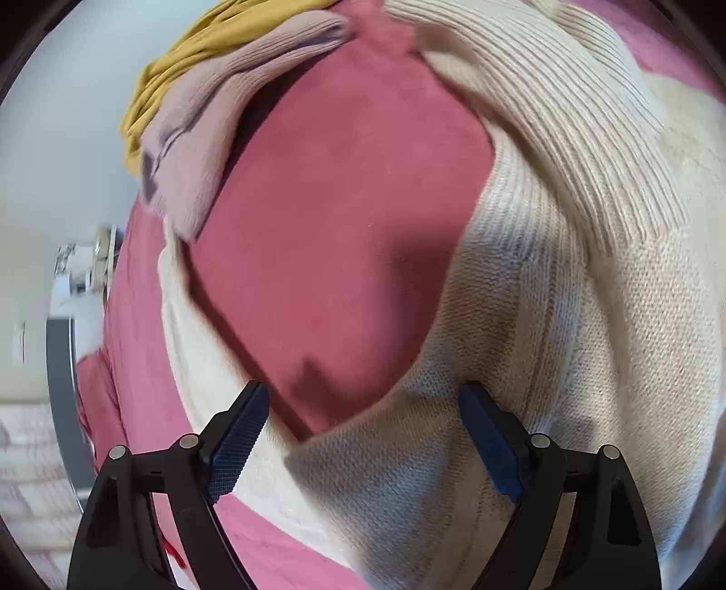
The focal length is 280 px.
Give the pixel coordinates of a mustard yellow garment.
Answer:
(191, 59)

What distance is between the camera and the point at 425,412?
0.314 ft

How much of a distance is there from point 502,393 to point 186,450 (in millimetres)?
103

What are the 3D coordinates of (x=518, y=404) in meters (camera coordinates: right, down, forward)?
(0.055, 0.033, 0.083)

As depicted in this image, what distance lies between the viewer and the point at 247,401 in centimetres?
9.1

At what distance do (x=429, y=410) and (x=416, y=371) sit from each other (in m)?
0.01

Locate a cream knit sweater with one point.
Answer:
(567, 327)

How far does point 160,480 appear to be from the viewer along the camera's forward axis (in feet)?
0.17

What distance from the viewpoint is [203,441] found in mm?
67

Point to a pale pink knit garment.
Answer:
(213,123)

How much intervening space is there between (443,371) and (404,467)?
39 mm

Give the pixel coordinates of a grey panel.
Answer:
(59, 390)

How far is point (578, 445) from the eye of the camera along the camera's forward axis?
7.0cm

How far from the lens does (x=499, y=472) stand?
0.06 metres

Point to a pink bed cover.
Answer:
[345, 218]

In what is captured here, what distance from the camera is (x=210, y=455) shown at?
0.203 ft

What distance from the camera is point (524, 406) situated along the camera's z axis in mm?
82

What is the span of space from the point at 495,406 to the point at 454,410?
18mm

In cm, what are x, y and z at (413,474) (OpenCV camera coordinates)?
(1.9, 6.1, 8.9)
